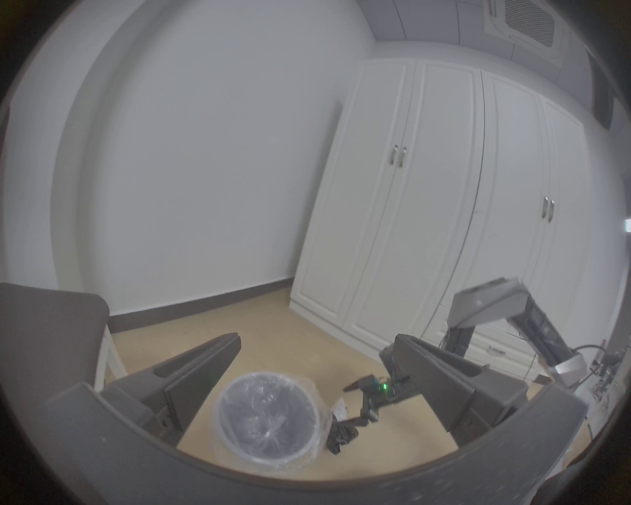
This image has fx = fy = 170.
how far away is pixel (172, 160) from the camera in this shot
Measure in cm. 46.3 cm
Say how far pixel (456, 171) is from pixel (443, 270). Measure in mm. 458 mm
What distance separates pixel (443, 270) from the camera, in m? 0.648 m
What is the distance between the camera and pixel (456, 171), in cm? 58.3 cm
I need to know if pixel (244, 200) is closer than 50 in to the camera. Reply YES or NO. YES
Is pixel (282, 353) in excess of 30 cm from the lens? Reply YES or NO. YES
